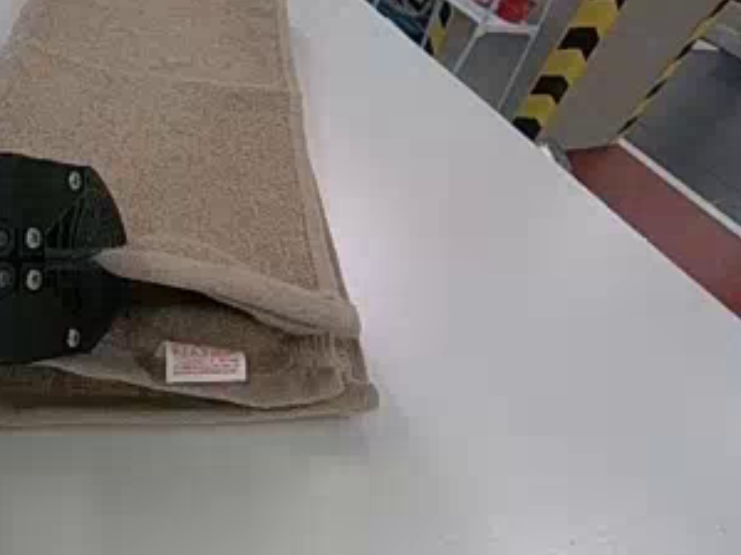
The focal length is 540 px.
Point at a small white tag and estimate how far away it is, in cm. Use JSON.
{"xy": [197, 362], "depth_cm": 20.0}
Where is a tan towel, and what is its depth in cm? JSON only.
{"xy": [137, 87], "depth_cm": 33.1}
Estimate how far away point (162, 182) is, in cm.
27.8
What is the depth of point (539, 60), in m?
2.074
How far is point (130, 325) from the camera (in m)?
0.210
